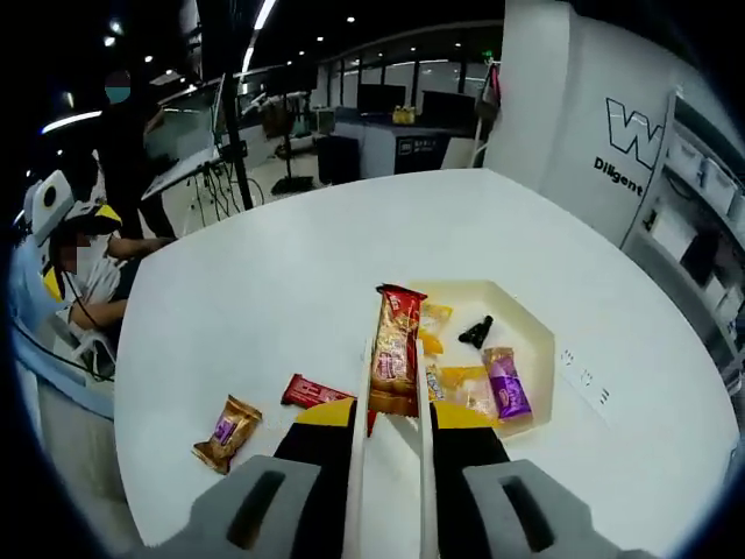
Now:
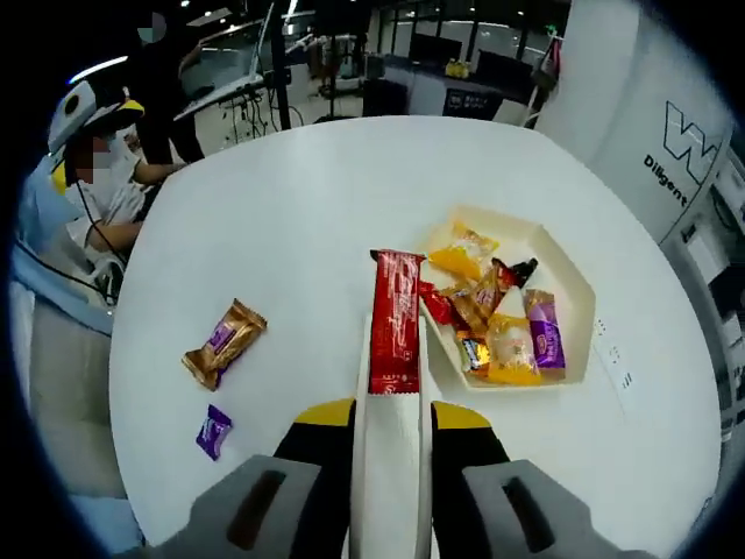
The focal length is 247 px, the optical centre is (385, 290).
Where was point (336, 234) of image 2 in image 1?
[308, 326]
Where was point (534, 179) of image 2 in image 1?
[486, 227]
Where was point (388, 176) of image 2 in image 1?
[347, 257]
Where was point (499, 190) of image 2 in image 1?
[452, 250]
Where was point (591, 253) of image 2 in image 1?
[549, 288]
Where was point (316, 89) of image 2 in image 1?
[272, 150]
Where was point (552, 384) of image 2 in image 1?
[521, 431]
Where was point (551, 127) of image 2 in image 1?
[499, 156]
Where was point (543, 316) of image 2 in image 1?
[502, 371]
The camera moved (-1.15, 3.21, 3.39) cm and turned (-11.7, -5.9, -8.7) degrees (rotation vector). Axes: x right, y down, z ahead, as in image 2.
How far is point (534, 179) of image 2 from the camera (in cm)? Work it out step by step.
In image 1: (486, 227)
Lens distortion: too large to triangulate
Depth ≈ 39.3 cm
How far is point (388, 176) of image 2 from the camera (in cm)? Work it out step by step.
In image 1: (347, 257)
Lens distortion: too large to triangulate
Depth ≈ 33.5 cm
